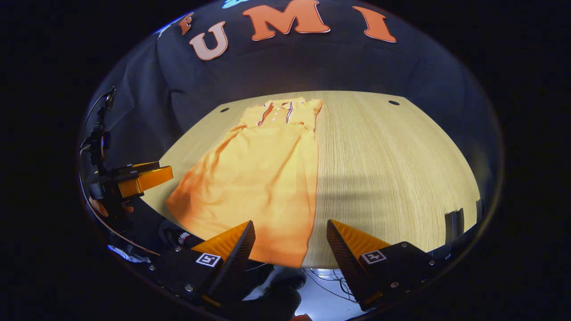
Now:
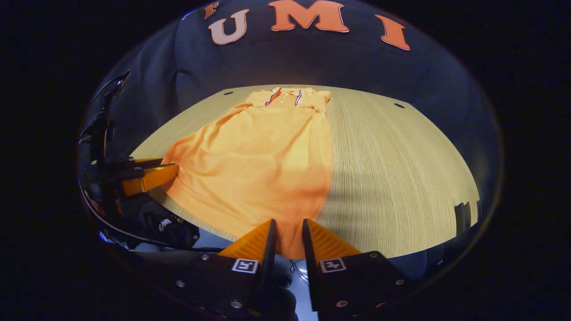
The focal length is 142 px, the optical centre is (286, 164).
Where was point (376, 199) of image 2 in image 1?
[355, 216]
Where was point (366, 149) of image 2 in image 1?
[351, 165]
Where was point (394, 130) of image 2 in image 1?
[384, 137]
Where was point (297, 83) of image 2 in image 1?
[290, 91]
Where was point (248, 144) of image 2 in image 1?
[245, 171]
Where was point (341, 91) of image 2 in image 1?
[332, 94]
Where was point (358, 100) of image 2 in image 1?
[350, 104]
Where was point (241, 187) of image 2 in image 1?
[242, 212]
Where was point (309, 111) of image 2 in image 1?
[299, 128]
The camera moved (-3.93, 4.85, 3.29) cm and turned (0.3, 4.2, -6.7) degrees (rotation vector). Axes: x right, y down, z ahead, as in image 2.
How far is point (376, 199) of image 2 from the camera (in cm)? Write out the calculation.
Match in image 1: (355, 216)
Lens distortion: too large to triangulate
Estimated depth ≈ 15.3 cm
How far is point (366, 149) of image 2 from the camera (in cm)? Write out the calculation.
Match in image 1: (351, 165)
Lens distortion: too large to triangulate
Estimated depth ≈ 22.5 cm
